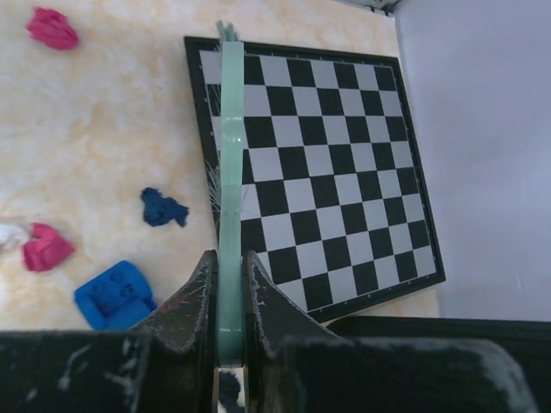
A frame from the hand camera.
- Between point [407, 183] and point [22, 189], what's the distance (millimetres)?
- 444 millimetres.
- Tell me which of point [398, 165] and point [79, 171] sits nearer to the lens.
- Point [79, 171].
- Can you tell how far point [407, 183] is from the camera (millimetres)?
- 514 millimetres.
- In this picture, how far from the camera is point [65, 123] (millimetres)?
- 323 millimetres.
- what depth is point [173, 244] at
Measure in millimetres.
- 358 millimetres.
